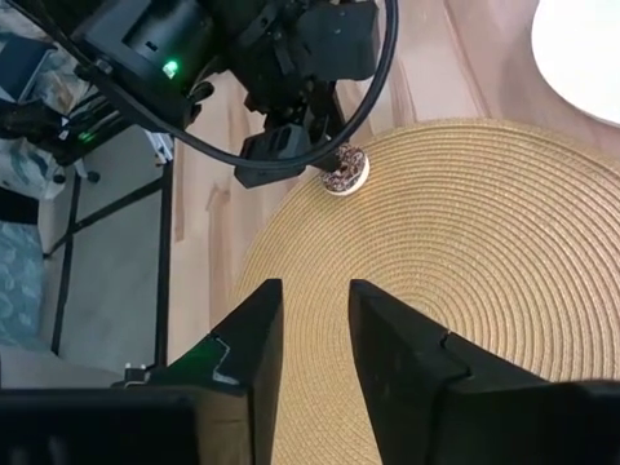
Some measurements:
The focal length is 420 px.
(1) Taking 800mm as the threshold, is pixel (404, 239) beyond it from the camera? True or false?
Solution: False
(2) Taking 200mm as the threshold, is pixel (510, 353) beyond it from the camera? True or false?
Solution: True
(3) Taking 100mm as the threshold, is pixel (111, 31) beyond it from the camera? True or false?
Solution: True
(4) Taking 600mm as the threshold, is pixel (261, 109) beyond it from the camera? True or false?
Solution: False
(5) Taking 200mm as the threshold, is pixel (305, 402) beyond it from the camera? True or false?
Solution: True
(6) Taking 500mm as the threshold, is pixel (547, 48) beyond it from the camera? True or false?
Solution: False
